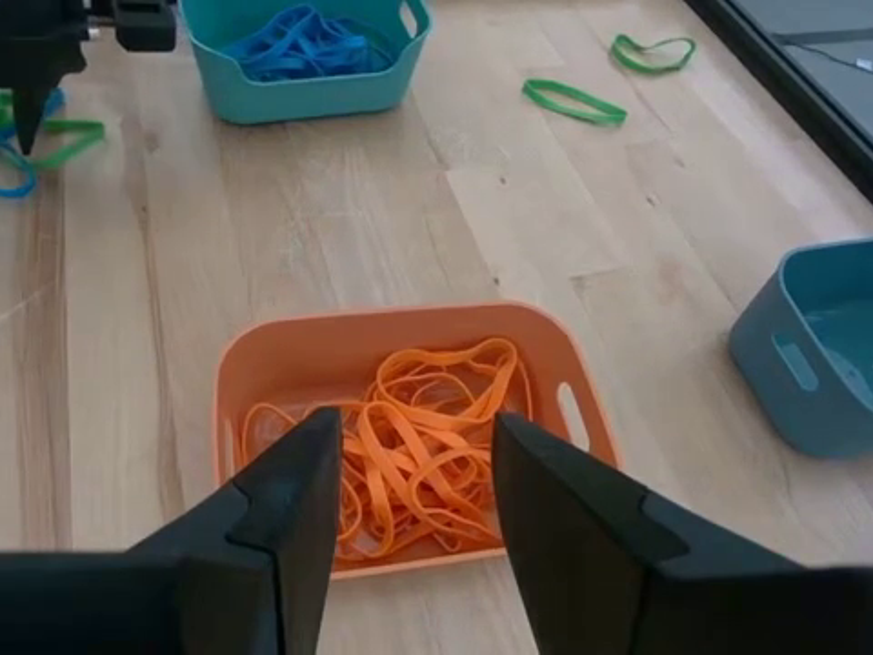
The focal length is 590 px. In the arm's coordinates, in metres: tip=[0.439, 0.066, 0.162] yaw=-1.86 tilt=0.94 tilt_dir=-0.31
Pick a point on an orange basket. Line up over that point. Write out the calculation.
Orange basket: at (301, 362)
Where the gripper would land: (382, 574)
Gap right in the image ≈ -0.036 m
Gap up in the image ≈ 0.088 m
Image right, in the arm's axes = (cos(yaw), sin(yaw)) = (cos(-1.86), sin(-1.86)) = (-0.285, -0.958)
Image up, in the arm's axes = (-sin(yaw), cos(yaw)) = (0.958, -0.285)
Move = gap right * image right + gap up * image up = -0.036 * (-0.285, -0.958) + 0.088 * (0.958, -0.285) = (0.095, 0.009) m
New position = tip + move = (0.439, 0.066) + (0.095, 0.009) = (0.534, 0.075) m
Length of the move = sqrt(0.095^2 + 0.009^2) = 0.095 m
Already lined up (within 0.02 m)? 0.095 >= 0.02, so no
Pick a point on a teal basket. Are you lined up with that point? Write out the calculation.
Teal basket: at (248, 102)
Where the gripper would land: (382, 574)
Gap right in the image ≈ -0.081 m
Gap up in the image ≈ 0.277 m
Image right, in the arm's axes = (cos(yaw), sin(yaw)) = (cos(-1.86), sin(-1.86)) = (-0.285, -0.958)
Image up, in the arm's axes = (-sin(yaw), cos(yaw)) = (0.958, -0.285)
Move = gap right * image right + gap up * image up = -0.081 * (-0.285, -0.958) + 0.277 * (0.958, -0.285) = (0.288, -0.001) m
New position = tip + move = (0.439, 0.066) + (0.288, -0.001) = (0.727, 0.065) m
Length of the move = sqrt(0.288^2 + (-0.001)^2) = 0.288 m
Lined up (within 0.02 m)? 0.288 >= 0.02, so no
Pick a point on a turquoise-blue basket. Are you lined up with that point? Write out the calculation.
Turquoise-blue basket: at (855, 417)
Where the gripper would land: (382, 574)
Gap right in the image ≈ 0.214 m
Gap up in the image ≈ 0.067 m
Image right, in the arm's axes = (cos(yaw), sin(yaw)) = (cos(-1.86), sin(-1.86)) = (-0.285, -0.958)
Image up, in the arm's axes = (-sin(yaw), cos(yaw)) = (0.958, -0.285)
Move = gap right * image right + gap up * image up = 0.214 * (-0.285, -0.958) + 0.067 * (0.958, -0.285) = (0.003, -0.224) m
New position = tip + move = (0.439, 0.066) + (0.003, -0.224) = (0.442, -0.158) m
Length of the move = sqrt(0.003^2 + (-0.224)^2) = 0.224 m
Lined up (within 0.02 m)? 0.224 >= 0.02, so no
